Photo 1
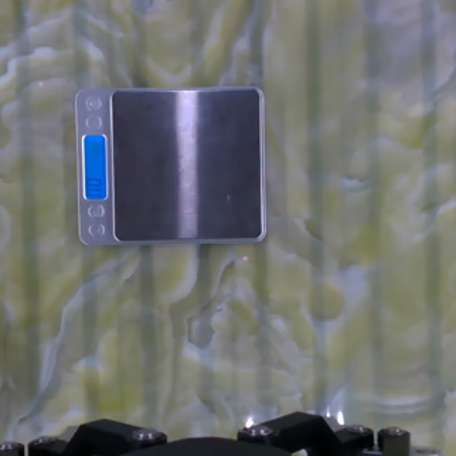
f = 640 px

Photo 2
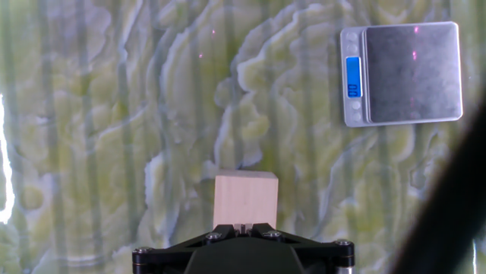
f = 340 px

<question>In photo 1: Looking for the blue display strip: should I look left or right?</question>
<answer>left</answer>
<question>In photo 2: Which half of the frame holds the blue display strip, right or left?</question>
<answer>right</answer>
